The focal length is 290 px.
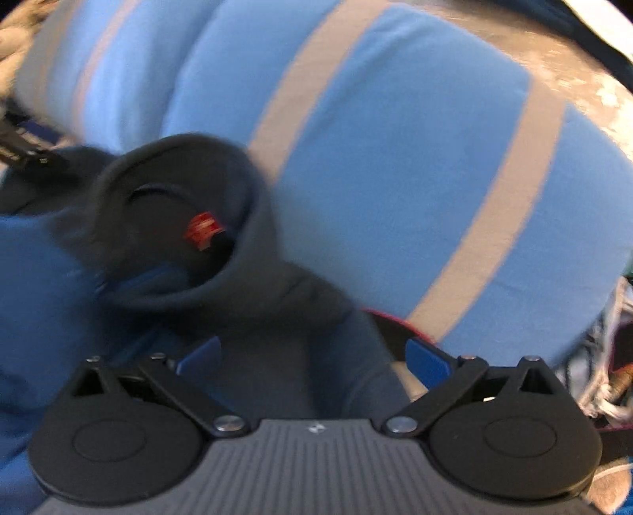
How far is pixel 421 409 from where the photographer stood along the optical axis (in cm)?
6.1

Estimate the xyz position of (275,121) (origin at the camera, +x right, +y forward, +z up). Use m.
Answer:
(-0.038, 0.246, 0.135)

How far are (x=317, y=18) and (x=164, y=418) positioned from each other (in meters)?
0.32

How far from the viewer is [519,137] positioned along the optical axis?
186 millimetres

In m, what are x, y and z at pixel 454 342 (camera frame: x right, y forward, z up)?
(0.130, 0.250, -0.069)

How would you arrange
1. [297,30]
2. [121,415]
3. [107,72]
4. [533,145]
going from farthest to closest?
1. [107,72]
2. [297,30]
3. [533,145]
4. [121,415]

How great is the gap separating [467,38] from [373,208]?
0.650 ft

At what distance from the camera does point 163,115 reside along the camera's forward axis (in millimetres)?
315

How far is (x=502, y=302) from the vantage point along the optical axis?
8.82 inches

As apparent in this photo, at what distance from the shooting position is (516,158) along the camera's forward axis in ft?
0.62

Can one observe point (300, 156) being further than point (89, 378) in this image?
Yes

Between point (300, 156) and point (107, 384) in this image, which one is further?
point (300, 156)

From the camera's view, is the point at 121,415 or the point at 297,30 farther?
the point at 297,30

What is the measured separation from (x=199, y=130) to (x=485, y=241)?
30.2 cm

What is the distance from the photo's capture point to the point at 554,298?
206 mm

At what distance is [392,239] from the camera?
24.2cm

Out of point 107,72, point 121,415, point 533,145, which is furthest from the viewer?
point 107,72

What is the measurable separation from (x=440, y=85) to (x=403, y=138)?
61mm

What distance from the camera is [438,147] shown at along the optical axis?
20.9 cm

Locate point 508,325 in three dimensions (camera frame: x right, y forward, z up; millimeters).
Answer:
(177, 228, -52)

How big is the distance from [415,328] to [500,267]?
96mm

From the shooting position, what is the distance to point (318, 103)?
0.23 metres

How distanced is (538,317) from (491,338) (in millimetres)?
51
